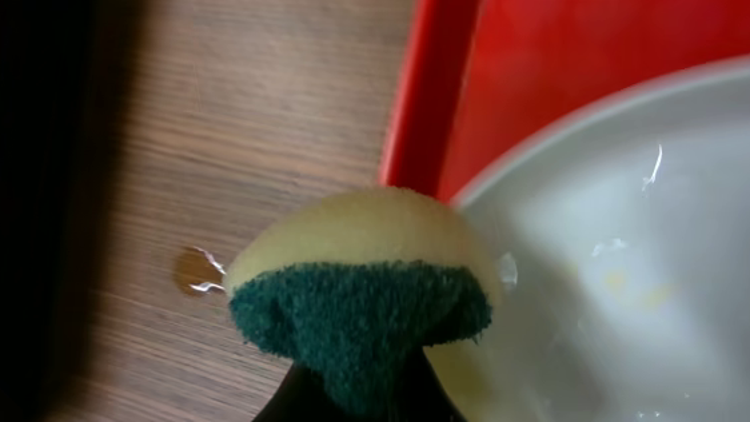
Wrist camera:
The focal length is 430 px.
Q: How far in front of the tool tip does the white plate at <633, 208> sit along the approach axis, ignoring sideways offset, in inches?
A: 0.9in
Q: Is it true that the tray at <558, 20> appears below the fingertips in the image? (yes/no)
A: No
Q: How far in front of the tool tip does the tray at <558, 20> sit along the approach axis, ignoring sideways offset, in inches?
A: 1.9in
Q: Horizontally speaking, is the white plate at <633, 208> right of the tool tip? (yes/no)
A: Yes
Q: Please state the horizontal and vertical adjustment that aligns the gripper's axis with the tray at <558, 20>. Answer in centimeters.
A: 5.1cm right, 6.1cm up
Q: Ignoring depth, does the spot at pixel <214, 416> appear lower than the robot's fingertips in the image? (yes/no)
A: Yes
